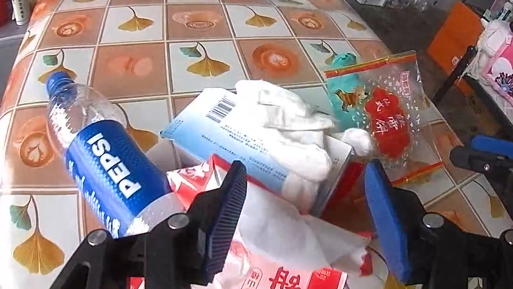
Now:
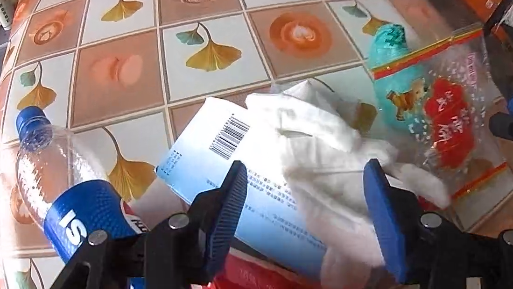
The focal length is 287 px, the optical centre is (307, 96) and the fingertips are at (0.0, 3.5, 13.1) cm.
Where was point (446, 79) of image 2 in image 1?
[384, 89]
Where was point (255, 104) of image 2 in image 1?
[241, 87]
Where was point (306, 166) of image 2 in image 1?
[274, 124]
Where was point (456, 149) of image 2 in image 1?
[392, 141]
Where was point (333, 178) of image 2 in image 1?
[293, 134]
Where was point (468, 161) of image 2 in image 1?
[407, 157]
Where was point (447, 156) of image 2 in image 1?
[384, 145]
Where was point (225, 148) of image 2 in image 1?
[217, 116]
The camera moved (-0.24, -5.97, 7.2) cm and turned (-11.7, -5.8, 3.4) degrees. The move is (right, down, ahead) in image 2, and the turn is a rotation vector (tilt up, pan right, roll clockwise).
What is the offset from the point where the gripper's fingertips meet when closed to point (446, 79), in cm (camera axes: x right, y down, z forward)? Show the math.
In image 1: (384, 89)
Lens distortion: noticeable, but triangulation still works here
With the camera's turn undone = (384, 89) rotated by (11.7, 5.8, -3.4) degrees = (417, 22)
Parallax in y = 22 − 79 = -57 px
Pixels from centre = 22 − 96 = -74 px
Depth = (focal length × move down − pixels from centre × move ahead) ÷ parallax = (287 × (-5.97) − (-74) × 7.2) ÷ (-57) = (-1713.39 − (-532.8)) ÷ (-57) = -1180.59 ÷ (-57) = 20.7 cm
Right of the camera ≈ 11.0 cm
Down from the camera ≈ -1.3 cm
Offset = (right, down, depth) − fingertips = (11.0, -1.3, 20.7) − (0.0, 3.5, 13.1) = (11.0, -4.8, 7.6) cm
If I closed now, would that point be between the fingertips? no
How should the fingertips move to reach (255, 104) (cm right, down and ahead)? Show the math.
In image 1: (241, 87)
Lens distortion: small
With the camera's turn undone = (241, 87) rotated by (11.7, 5.8, -3.4) degrees = (268, 31)
Parallax in y = 31 − 104 = -73 px
Pixels from centre = 31 − 96 = -65 px
Depth = (focal length × move down − pixels from centre × move ahead) ÷ parallax = (287 × (-5.97) − (-65) × 7.2) ÷ (-73) = (-1713.39 − (-468)) ÷ (-73) = -1245.39 ÷ (-73) = 17.1 cm
Right of the camera = (x − centre x) × depth ÷ focal length = (255 − 307) × 17.1 ÷ 287 = -3.1 cm
Down from the camera = (y − centre y) × depth ÷ focal length = (104 − 96) × 17.1 ÷ 287 = 0.5 cm
Offset = (right, down, depth) − fingertips = (-3.1, 0.5, 17.1) − (0.0, 3.5, 13.1) = (-3.1, -3.0, 4.0) cm
If I closed now, would that point be between the fingertips? no
